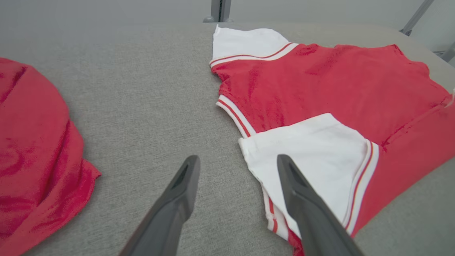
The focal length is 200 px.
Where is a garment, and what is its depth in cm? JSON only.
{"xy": [292, 81], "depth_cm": 26.8}
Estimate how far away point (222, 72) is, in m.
0.243
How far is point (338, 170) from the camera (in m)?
0.197
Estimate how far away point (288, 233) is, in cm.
15.9
